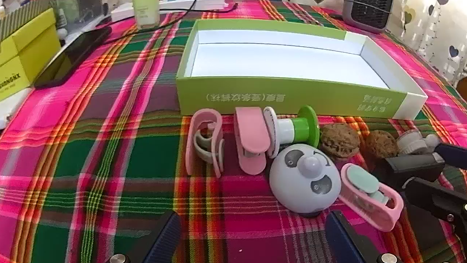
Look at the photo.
> I'm trying to figure out if the pink-and-mint clip located at (x=369, y=194) or the grey mini heater located at (x=367, y=2) is closer to the camera. Which? Tell me briefly.
I'd say the pink-and-mint clip.
> Please tell me whether the empty green-and-white box located at (x=289, y=96) or the round panda-faced gadget located at (x=304, y=178) is farther from the camera. Tell me briefly.
The empty green-and-white box is more distant.
> Before the grasp: does the round panda-faced gadget located at (x=304, y=178) fit within a 3 cm grip aperture? Reply YES or NO.
NO
> Tell which is farther away: the power strip located at (x=210, y=1) or the dark phone located at (x=72, y=56). Tell me briefly.
The power strip is farther.
